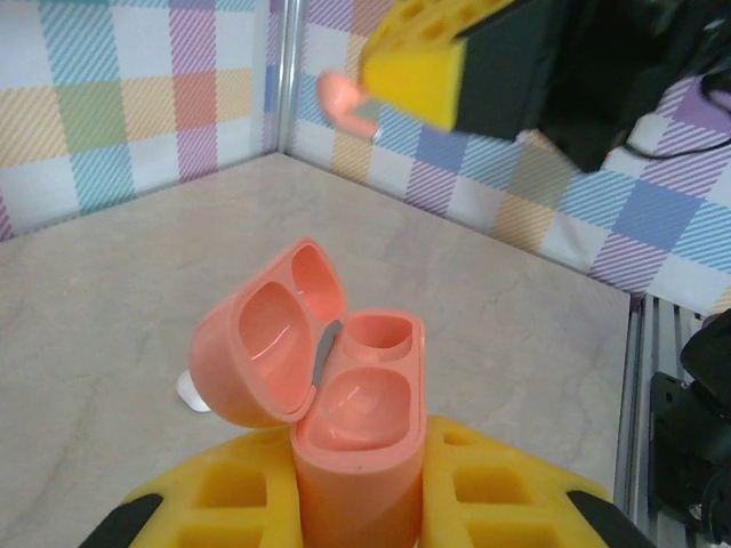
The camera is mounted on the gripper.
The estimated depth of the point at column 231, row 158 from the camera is 85.7 cm.
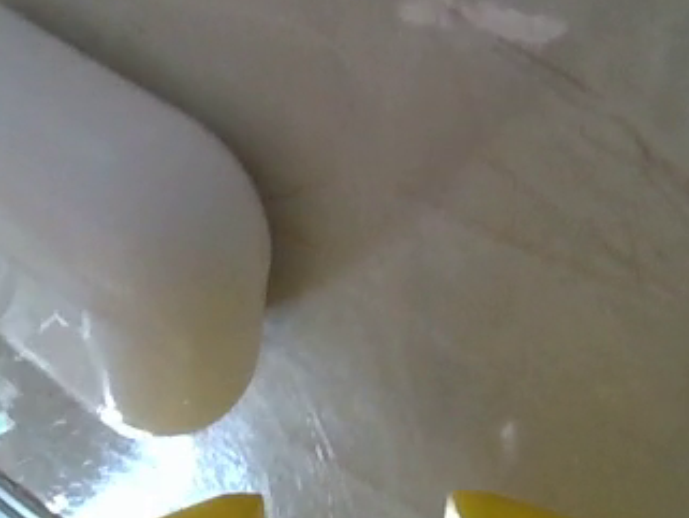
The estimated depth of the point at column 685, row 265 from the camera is 6.5 cm.
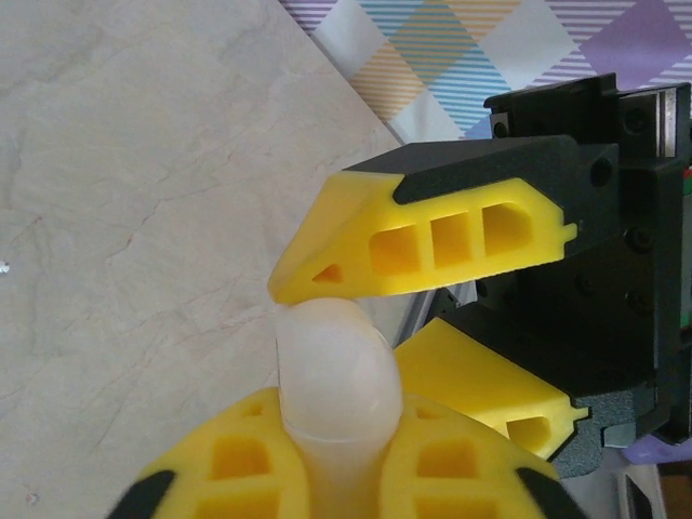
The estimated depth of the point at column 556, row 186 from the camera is 8.4 cm.
